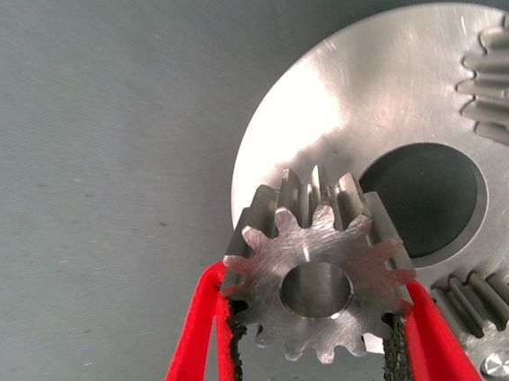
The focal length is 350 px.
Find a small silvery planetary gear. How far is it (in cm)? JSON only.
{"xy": [317, 274], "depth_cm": 8.1}
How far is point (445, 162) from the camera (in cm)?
12.4
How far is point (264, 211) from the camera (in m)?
0.079
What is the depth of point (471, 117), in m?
0.108
